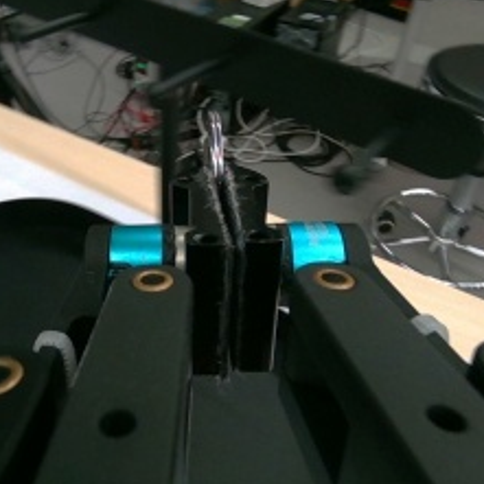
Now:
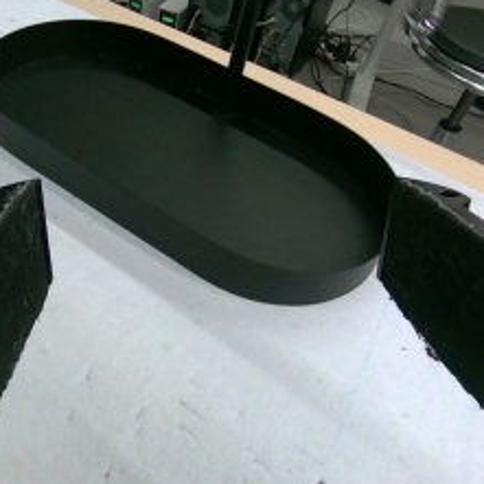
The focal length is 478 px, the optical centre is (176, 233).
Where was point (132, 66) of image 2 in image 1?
[71, 238]
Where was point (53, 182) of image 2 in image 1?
out of view
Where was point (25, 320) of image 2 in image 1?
on the gripper
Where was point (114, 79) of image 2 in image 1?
[50, 259]
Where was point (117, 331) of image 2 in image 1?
out of view
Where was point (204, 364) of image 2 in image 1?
out of view
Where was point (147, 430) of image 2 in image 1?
out of view
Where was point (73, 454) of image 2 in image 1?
out of view
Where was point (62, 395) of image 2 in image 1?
out of view
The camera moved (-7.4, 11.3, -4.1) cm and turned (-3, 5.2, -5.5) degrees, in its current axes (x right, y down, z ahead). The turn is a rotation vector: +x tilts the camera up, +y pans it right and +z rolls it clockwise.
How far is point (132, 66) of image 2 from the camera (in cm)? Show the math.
Same point in image 1: (71, 238)
Lens distortion: small
Without the rotation = (71, 238) rotated by (3, -5.2, 5.5) degrees = (26, 200)
Parallax in y = 200 - 66 = 134 px
Pixels from centre = 200 - 233 = -33 px
Depth = (focal length * move down - pixels from centre * move ahead) / parallax = (478 * 11.3 - (-33) * (-4.1)) / 134 = (5401.4 - 135.3) / 134 = 5266.1 / 134 = 39.3 cm
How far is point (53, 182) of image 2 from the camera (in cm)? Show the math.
Same point in image 1: out of view, so can't triangulate
Depth: about 29.0 cm
